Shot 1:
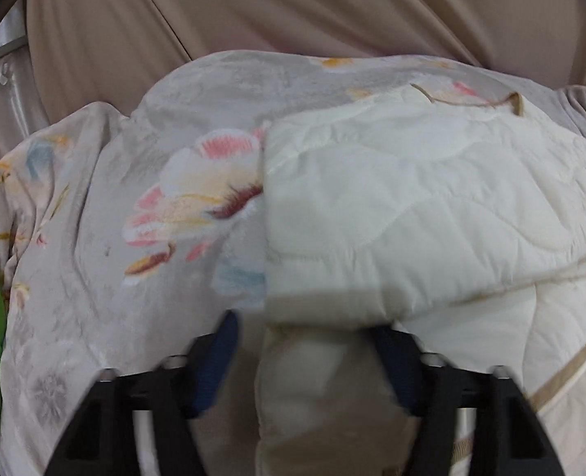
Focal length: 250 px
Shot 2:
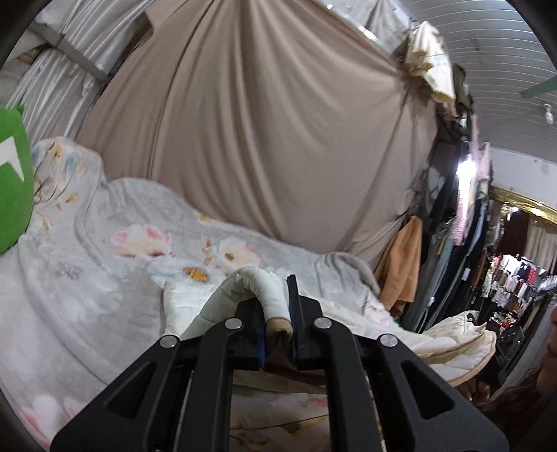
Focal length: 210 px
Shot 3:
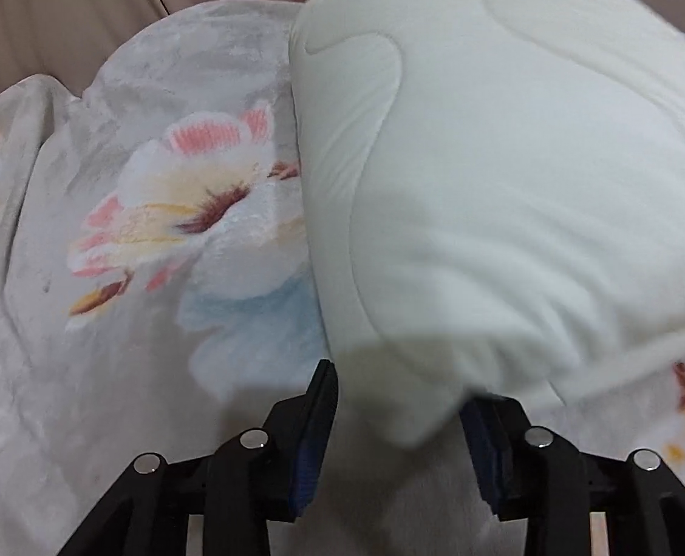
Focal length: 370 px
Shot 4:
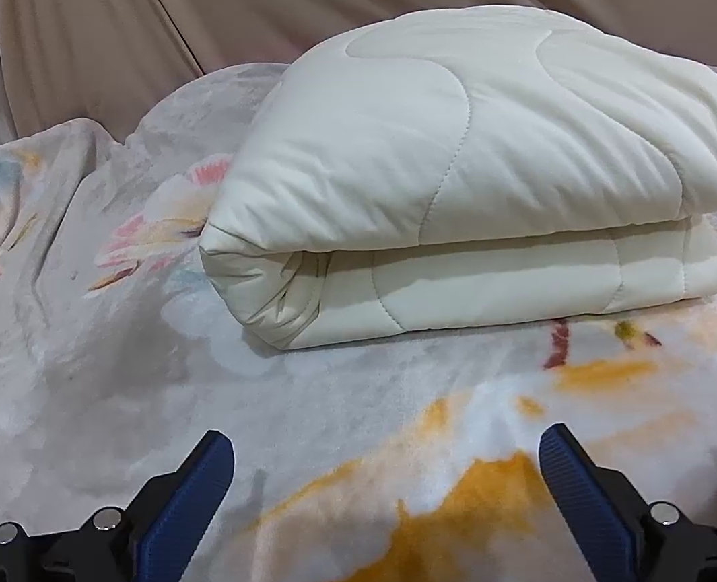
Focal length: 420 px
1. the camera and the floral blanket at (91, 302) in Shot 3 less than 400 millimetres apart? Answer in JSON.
{"value": true}
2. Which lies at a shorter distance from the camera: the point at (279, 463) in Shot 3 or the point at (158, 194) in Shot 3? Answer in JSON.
{"value": "point at (279, 463) in Shot 3"}
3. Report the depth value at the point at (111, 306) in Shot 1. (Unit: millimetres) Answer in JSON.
{"value_mm": 164}
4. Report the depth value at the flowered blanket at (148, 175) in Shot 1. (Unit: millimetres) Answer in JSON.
{"value_mm": 274}
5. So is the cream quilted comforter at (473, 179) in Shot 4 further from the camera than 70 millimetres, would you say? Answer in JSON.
{"value": true}
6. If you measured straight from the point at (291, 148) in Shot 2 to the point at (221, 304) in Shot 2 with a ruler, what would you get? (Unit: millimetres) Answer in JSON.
{"value_mm": 779}
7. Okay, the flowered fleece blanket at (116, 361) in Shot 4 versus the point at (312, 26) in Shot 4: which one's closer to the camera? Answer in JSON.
{"value": "flowered fleece blanket at (116, 361) in Shot 4"}
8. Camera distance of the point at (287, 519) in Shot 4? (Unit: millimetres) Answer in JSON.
{"value_mm": 125}
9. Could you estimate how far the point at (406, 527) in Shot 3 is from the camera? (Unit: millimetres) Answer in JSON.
{"value_mm": 105}
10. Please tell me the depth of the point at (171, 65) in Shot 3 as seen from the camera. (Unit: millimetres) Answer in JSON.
{"value_mm": 339}
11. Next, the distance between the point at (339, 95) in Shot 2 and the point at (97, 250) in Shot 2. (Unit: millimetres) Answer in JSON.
{"value_mm": 998}
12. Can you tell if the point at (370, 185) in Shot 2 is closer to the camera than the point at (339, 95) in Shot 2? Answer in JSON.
{"value": false}
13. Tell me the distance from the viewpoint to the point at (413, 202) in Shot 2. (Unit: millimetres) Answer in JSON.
{"value_mm": 1165}
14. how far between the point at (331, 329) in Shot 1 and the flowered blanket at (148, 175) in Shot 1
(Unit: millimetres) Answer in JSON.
{"value_mm": 287}
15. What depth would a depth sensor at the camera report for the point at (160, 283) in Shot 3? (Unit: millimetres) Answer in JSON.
{"value_mm": 195}
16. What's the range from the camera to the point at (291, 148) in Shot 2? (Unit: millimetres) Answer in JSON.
{"value_mm": 810}
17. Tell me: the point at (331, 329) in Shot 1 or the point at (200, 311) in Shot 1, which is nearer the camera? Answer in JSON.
{"value": "point at (331, 329) in Shot 1"}
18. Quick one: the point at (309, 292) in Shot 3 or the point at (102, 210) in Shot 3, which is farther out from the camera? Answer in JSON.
{"value": "point at (102, 210) in Shot 3"}
